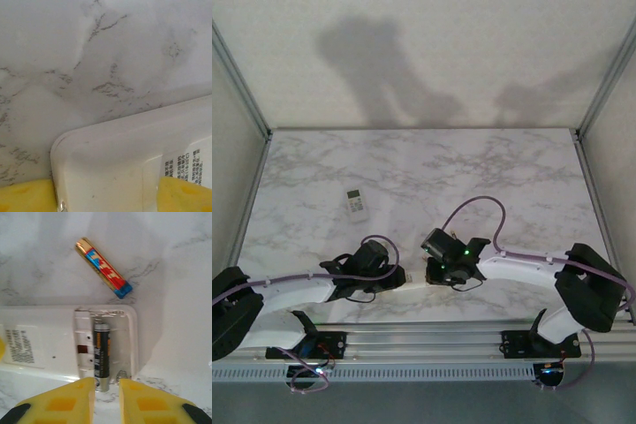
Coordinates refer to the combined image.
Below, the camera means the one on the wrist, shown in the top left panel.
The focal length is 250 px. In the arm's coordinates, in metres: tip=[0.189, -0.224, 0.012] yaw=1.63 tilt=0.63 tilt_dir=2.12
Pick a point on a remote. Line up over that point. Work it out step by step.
Remote: at (116, 163)
Going straight down, the gripper lands at: (105, 188)
Gap right in the image ≈ -0.003 m
Gap up in the image ≈ 0.016 m
Image right, in the arm's axes = (cos(yaw), sin(yaw)) = (cos(1.63), sin(1.63)) = (-0.059, 0.998)
Image up, in the arm's axes = (-sin(yaw), cos(yaw)) = (-0.998, -0.059)
Move = gap right × image right + gap up × image up = -0.003 × (-0.059, 0.998) + 0.016 × (-0.998, -0.059) = (-0.016, -0.004) m
Target = tip + move = (0.189, -0.224) + (-0.016, -0.004) = (0.173, -0.228) m
Length of the move = √((-0.016)² + (-0.004)²) = 0.016 m
Already lined up (within 0.02 m)? 0.016 < 0.02, so yes
